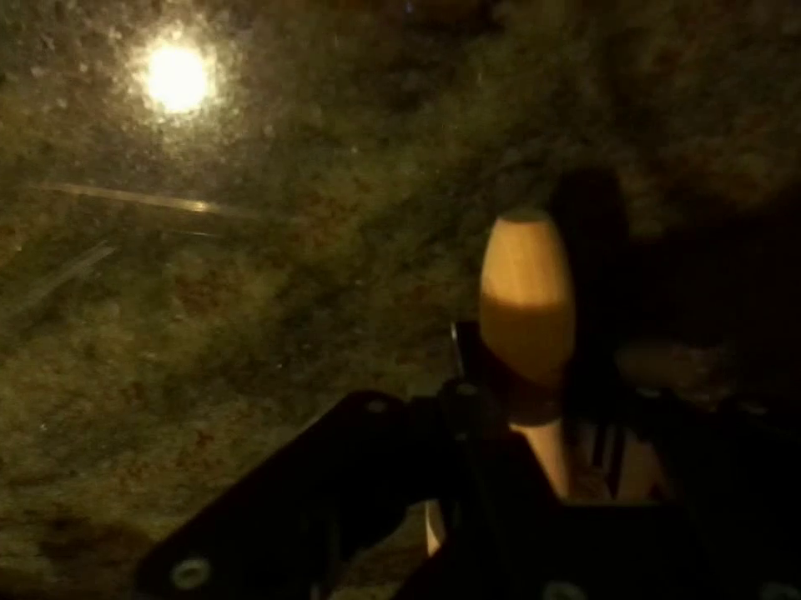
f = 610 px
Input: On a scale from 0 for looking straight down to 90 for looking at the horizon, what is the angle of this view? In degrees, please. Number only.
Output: 25
